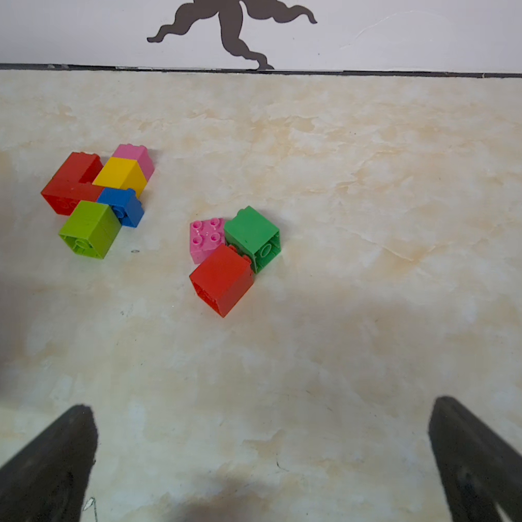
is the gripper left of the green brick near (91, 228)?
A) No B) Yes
A
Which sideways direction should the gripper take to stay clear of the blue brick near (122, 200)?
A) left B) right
B
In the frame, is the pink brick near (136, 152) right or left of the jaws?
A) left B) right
A
